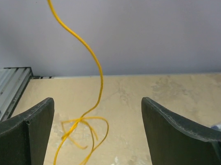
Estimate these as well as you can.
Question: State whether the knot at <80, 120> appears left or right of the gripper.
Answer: The knot at <80, 120> lies to the gripper's left.

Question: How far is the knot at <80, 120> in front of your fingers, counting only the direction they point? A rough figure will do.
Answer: Measured along the approach axis, the fingertips are short of the knot at <80, 120> by 11 cm.

